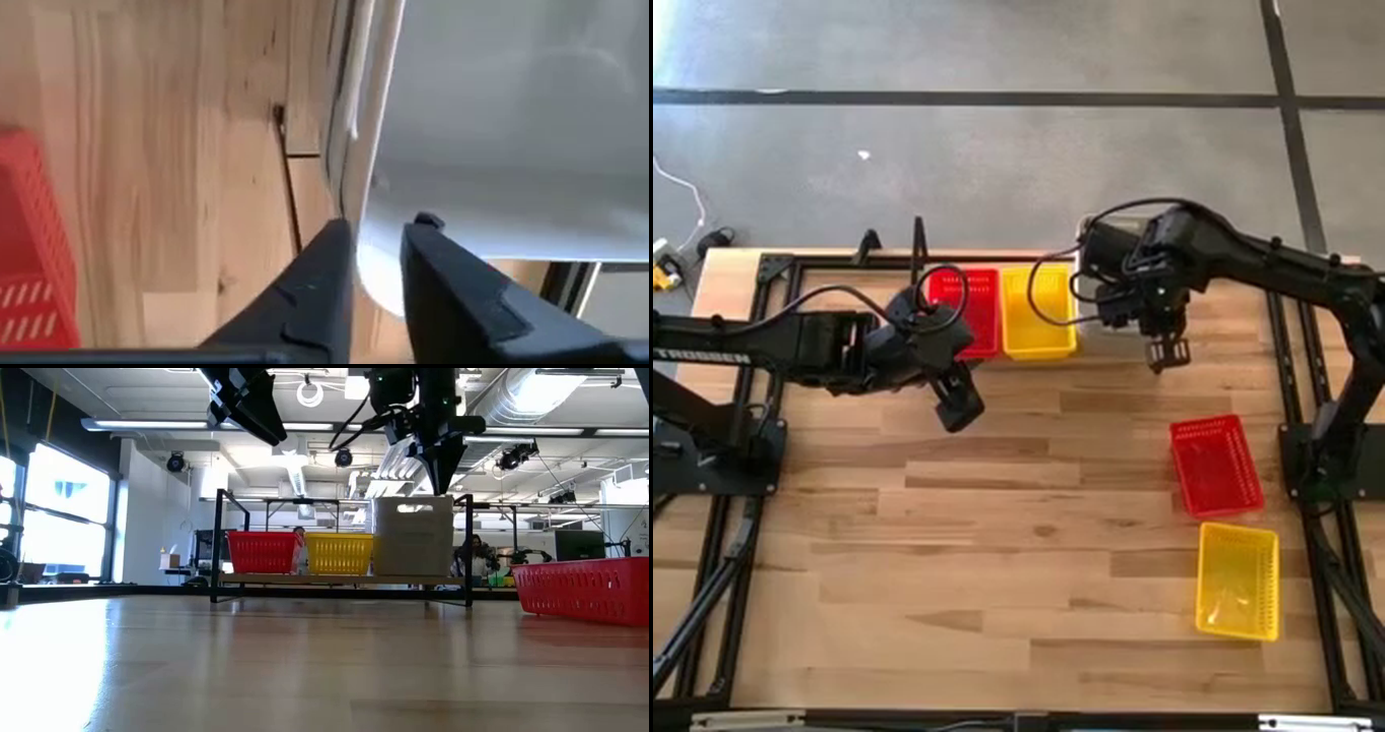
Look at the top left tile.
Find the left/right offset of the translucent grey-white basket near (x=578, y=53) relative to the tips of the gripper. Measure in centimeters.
12.5 cm right, roughly.

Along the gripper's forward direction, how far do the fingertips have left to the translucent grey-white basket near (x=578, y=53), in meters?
Approximately 0.191 m.

